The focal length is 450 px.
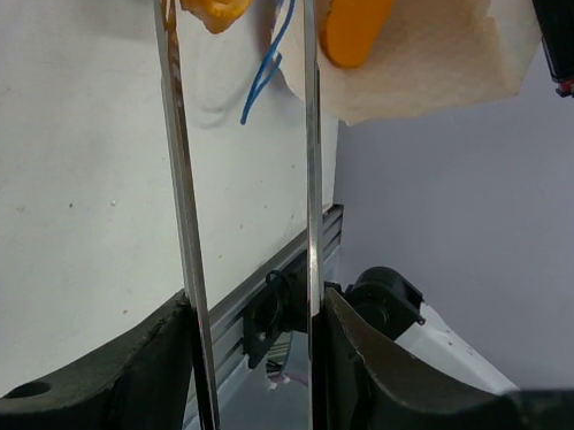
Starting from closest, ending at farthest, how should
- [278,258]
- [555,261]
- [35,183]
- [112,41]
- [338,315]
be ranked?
[338,315]
[35,183]
[112,41]
[278,258]
[555,261]

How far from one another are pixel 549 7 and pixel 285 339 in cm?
43.7

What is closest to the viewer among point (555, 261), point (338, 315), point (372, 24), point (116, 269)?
point (338, 315)

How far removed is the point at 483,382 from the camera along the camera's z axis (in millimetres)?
444

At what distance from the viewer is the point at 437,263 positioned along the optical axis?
30.23 inches

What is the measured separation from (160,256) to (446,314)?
0.627m

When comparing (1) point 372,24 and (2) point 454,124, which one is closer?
(1) point 372,24

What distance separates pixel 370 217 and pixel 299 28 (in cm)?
41.7

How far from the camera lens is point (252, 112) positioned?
0.399m

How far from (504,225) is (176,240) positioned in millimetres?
588

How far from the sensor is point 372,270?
1.626 ft

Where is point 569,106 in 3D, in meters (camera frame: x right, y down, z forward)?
(0.412, -0.158, 0.647)

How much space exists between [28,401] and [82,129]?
185mm

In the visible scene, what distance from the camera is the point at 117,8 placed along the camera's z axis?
9.02 inches

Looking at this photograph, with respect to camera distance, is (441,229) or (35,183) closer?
(35,183)

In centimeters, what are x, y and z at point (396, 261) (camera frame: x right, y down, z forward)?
(19.3, 8.3, 79.2)

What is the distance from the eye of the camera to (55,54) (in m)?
0.198

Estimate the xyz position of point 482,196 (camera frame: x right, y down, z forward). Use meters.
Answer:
(0.314, -0.030, 0.717)

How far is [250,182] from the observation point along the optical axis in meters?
0.418

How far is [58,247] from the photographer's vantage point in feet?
0.700

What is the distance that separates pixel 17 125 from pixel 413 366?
0.593ft

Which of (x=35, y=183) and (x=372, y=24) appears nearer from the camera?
(x=35, y=183)

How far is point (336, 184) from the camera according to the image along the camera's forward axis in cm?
79.3
